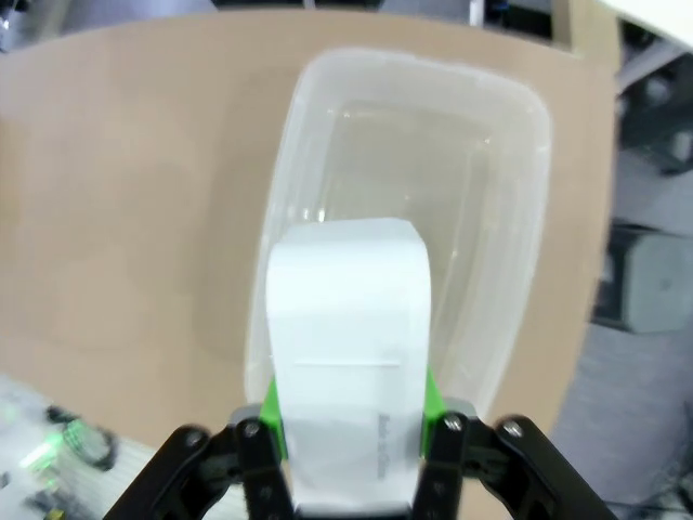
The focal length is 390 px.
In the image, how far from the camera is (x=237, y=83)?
0.402m

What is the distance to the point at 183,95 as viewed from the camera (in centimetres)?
41.2

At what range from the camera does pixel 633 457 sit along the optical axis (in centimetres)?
126.3

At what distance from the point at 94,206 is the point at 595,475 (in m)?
1.908

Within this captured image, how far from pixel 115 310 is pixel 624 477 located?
6.465 feet

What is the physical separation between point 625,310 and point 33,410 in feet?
4.909

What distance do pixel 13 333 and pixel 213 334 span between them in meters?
0.433

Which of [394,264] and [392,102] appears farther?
[392,102]

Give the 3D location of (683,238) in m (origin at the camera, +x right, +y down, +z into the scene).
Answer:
(0.909, -0.079, 0.785)

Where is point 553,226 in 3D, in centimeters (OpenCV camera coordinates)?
(21.9, -4.3, 37.8)

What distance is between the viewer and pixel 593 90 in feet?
1.157

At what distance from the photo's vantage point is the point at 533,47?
0.355 meters

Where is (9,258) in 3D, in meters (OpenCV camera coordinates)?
(-0.566, -0.016, 0.485)

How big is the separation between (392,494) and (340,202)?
32.0cm

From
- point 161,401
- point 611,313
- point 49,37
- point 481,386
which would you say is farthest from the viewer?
point 49,37

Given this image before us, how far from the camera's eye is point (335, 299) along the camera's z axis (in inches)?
4.05

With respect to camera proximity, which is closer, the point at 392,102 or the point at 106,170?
the point at 392,102

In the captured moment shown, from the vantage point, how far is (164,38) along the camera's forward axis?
1.331 feet

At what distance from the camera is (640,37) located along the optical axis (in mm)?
1021

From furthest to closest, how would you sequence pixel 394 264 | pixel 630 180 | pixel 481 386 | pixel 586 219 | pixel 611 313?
1. pixel 630 180
2. pixel 611 313
3. pixel 586 219
4. pixel 481 386
5. pixel 394 264

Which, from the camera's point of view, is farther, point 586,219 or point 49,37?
point 49,37

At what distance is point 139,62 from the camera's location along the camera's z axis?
1.357ft
